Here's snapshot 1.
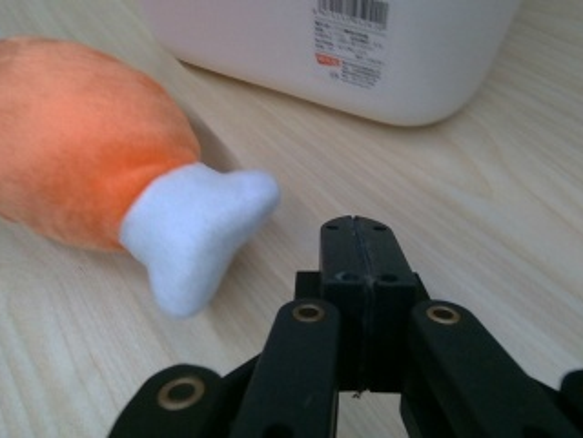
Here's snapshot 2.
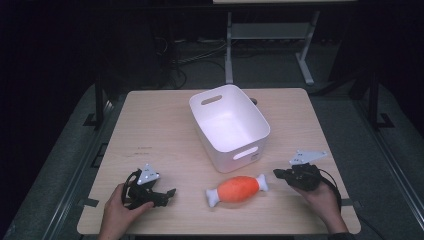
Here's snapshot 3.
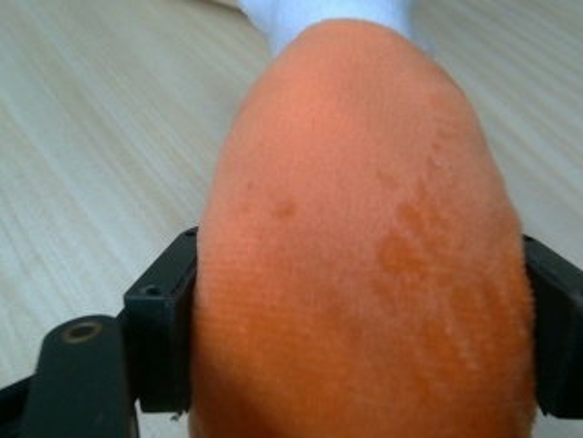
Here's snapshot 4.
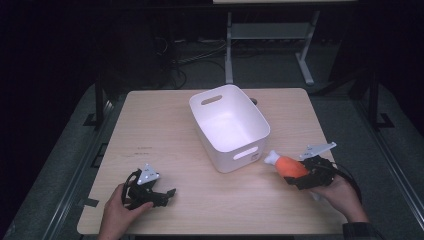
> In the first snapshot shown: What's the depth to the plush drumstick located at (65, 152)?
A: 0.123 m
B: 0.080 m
A
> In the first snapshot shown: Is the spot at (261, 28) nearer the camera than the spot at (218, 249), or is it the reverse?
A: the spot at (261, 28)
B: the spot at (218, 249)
B
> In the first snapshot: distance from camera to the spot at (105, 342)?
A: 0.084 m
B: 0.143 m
B
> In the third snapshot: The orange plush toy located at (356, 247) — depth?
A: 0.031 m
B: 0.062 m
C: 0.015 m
B
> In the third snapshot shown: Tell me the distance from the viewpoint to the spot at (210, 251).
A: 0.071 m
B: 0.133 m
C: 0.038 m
A
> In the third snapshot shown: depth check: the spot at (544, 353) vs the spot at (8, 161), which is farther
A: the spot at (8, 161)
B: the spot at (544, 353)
A
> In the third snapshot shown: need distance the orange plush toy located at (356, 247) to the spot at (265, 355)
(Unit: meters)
0.022 m
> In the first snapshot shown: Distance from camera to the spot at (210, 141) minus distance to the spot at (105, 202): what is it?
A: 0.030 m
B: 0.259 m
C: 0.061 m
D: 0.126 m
C
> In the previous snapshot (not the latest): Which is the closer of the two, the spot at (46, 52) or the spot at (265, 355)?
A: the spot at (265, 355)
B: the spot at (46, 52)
A
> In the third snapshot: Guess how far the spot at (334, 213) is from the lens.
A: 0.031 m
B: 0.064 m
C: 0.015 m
B
